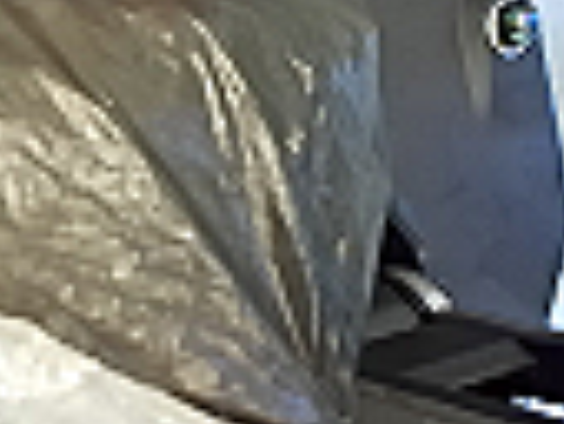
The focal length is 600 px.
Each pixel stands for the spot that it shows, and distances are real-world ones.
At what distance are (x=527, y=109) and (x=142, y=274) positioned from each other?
55.4cm

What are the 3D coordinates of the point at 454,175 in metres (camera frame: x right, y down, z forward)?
(0.152, -0.033, 0.558)

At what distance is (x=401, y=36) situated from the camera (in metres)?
0.542

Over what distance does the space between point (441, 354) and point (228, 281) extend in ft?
0.721

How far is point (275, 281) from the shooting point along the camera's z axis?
132 mm

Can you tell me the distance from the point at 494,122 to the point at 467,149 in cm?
4.1

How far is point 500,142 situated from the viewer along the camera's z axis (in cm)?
58.5

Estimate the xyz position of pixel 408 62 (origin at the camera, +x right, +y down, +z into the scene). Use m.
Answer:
(0.109, -0.131, 0.543)

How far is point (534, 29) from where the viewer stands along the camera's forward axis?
1.922ft

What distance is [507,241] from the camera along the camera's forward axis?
582 mm

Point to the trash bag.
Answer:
(82, 149)

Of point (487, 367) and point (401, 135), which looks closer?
point (487, 367)

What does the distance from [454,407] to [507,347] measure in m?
0.059

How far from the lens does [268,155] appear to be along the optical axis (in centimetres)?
14.2

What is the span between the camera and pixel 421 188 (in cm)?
54.0

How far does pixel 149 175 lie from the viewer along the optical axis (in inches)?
4.97

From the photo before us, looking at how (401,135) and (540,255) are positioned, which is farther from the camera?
(540,255)

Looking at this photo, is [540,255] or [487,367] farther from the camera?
[540,255]
